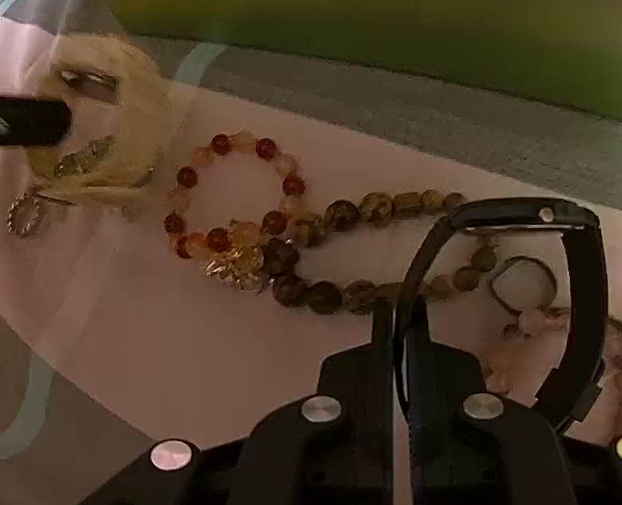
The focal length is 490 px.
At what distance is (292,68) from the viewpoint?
0.19 metres

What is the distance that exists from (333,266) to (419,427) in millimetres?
90

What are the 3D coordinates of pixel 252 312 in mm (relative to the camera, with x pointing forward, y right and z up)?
(167, -20, -21)

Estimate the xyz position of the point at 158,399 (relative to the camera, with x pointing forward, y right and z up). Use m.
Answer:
(0.167, -0.056, -0.053)

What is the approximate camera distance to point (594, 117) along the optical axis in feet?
0.51

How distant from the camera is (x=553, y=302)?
14.5 centimetres

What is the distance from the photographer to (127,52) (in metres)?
0.15

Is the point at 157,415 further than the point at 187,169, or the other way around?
the point at 187,169

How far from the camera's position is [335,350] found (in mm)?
158

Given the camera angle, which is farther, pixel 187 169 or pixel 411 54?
pixel 187 169

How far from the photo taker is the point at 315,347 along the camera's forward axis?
6.27 inches

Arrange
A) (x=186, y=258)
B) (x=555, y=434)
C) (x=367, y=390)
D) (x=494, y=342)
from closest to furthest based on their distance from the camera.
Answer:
(x=555, y=434), (x=367, y=390), (x=494, y=342), (x=186, y=258)

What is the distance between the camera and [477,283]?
0.500 ft

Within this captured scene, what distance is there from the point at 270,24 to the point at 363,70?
0.04 meters

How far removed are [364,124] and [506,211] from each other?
85 mm

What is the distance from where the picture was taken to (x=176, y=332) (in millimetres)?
172

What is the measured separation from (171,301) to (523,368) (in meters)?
0.12

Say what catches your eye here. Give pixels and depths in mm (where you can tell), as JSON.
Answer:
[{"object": "small ring charm", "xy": [26, 217]}, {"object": "brown bead bracelet", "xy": [370, 248]}, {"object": "empty green box", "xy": [431, 16], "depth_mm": 142}, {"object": "red bead bracelet", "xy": [237, 186]}, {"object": "black watch", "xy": [537, 219], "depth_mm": 104}]
